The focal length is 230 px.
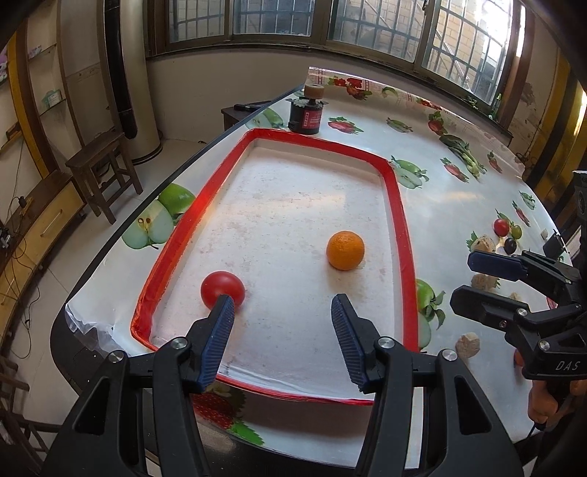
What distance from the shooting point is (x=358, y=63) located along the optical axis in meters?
0.96

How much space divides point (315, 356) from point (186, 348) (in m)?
0.11

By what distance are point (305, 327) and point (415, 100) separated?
0.62 metres

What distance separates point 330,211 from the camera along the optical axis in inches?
9.62

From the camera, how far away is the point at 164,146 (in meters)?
1.74

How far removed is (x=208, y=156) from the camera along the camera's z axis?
10.32 inches

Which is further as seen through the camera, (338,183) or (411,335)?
(338,183)

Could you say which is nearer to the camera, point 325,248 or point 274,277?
point 274,277

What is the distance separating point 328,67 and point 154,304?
1451mm

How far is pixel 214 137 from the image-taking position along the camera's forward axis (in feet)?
5.55

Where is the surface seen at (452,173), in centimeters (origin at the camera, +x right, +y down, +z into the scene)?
(35.8, -14.1, 36.1)

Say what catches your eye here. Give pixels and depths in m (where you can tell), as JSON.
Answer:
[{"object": "red tomato-like fruit", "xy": [222, 290]}, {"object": "orange", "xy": [345, 250], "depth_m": 0.184}, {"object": "red-rimmed tray", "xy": [398, 206], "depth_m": 0.234}]

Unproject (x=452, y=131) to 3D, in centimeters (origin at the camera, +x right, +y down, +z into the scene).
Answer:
(53.8, -34.4, 49.6)

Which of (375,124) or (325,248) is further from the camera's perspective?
(375,124)

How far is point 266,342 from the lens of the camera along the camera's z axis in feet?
0.51

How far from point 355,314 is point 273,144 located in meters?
0.28

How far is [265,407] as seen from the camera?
12.4 cm

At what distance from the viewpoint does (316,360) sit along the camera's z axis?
0.15m
